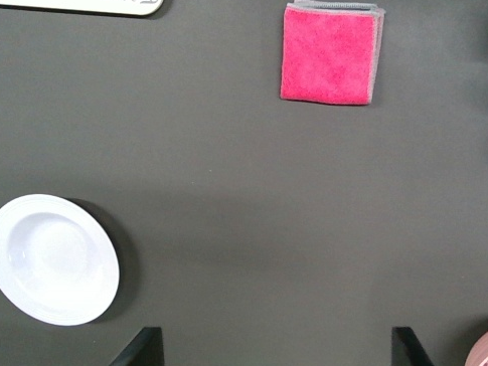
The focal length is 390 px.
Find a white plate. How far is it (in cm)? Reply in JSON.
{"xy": [49, 254], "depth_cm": 62.8}
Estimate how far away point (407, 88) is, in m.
0.51
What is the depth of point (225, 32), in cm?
51.6
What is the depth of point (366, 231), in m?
0.56
